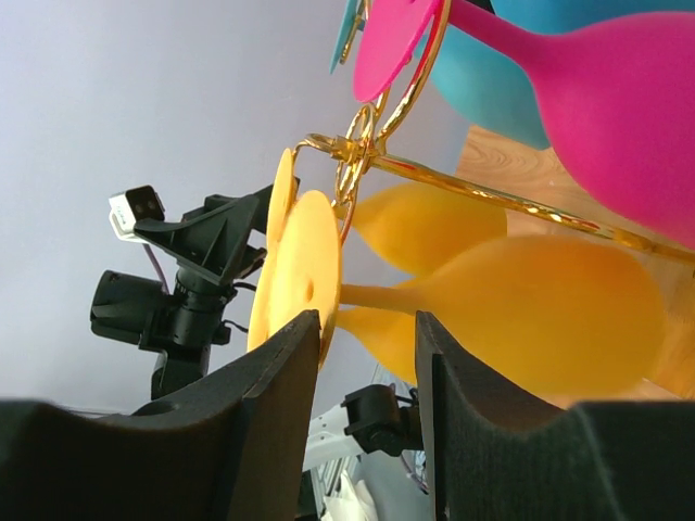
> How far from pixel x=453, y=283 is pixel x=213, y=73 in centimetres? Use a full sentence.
The Euclidean distance from pixel x=213, y=73 to pixel x=453, y=283 measures 70.3 cm.
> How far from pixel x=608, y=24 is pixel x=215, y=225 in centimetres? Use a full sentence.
The Euclidean distance from pixel x=215, y=225 to pixel x=608, y=24 measures 34.8 cm.
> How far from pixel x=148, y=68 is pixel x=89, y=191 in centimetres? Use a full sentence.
The Euclidean distance from pixel x=89, y=191 to pixel x=148, y=68 measures 22.3 cm.
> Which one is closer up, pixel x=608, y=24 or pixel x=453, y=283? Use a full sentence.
When pixel x=608, y=24 and pixel x=453, y=283 are compared by distance to the camera, the closer is pixel x=608, y=24.
